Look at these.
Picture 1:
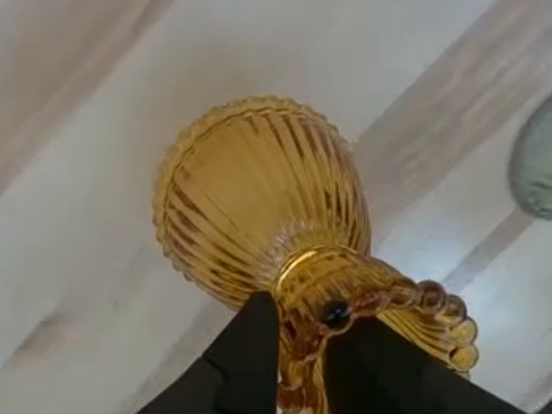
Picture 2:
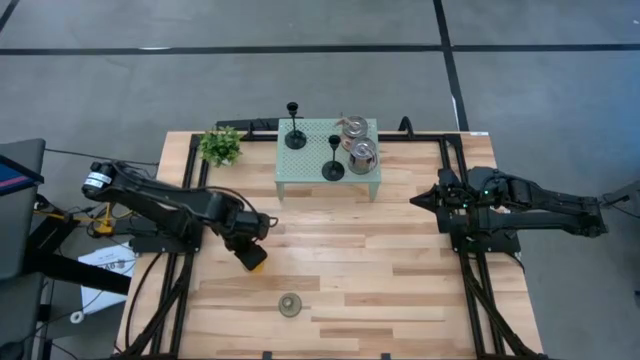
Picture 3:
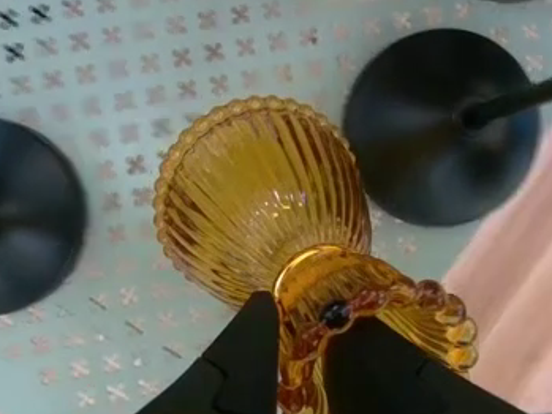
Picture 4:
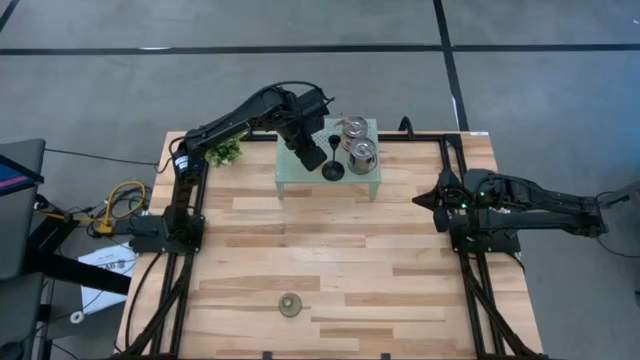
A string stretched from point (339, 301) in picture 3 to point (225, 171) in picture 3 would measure 0.044 metres.
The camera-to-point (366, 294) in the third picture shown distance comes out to 0.089 metres.
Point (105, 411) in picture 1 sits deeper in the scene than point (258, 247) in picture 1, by 0.123 metres.
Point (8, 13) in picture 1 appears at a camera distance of 0.171 metres.
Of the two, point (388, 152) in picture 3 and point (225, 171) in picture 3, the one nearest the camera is point (225, 171) in picture 3.
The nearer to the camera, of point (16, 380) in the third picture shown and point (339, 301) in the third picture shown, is point (339, 301) in the third picture shown.
